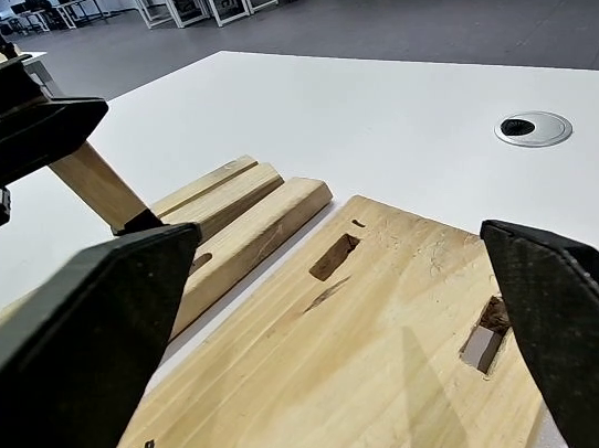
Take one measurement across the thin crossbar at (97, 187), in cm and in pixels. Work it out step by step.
True size ~ 2.8 cm
Edge pixels: (83, 201), (115, 171)
Apparent size = sqrt((115 - 83)**2 + (201 - 171)**2) = 44 px
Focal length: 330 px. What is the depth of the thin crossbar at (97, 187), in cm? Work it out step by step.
Distance from the camera = focal length * true size / apparent size = 330 * 2.8 / 44 = 21.0 cm
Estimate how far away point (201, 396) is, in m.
0.147
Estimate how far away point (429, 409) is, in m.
0.122
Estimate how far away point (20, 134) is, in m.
0.176
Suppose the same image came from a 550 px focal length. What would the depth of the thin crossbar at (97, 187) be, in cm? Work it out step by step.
Distance from the camera = focal length * true size / apparent size = 550 * 2.8 / 44 = 35.0 cm
